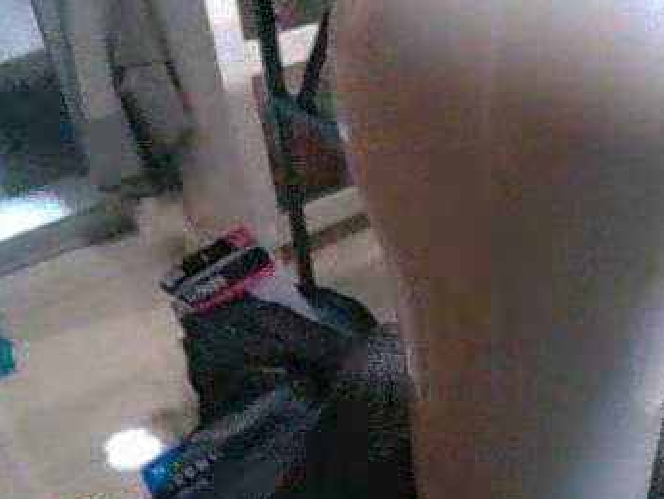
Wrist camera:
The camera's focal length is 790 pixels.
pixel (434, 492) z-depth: 6.0 cm
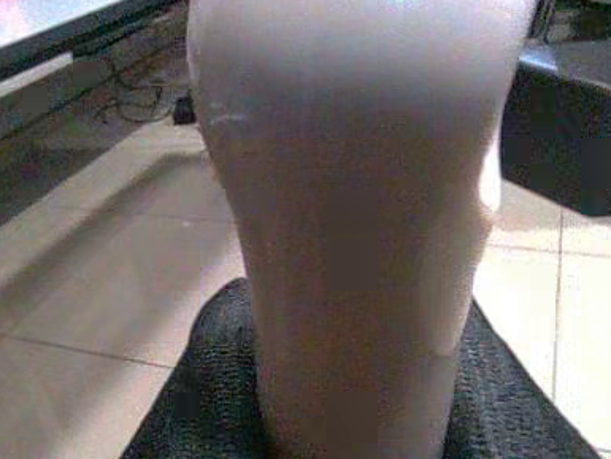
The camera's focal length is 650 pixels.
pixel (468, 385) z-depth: 6.5 cm
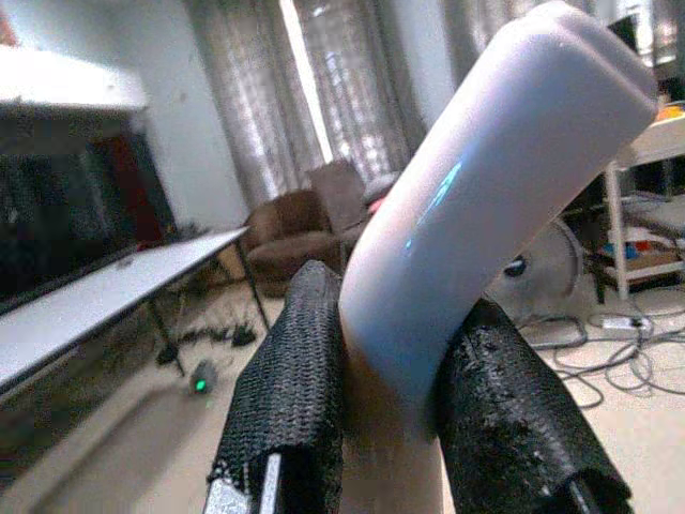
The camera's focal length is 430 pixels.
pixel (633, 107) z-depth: 6.5 cm
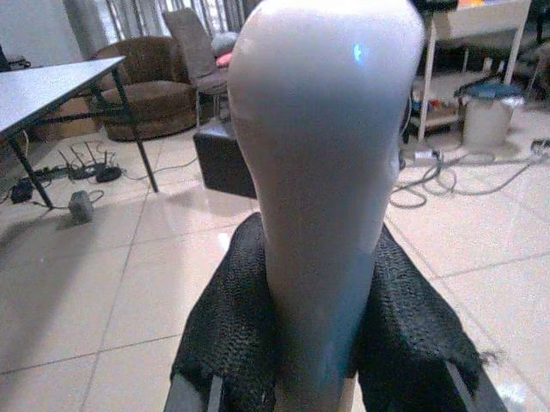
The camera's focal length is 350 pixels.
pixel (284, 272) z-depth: 6.1 cm
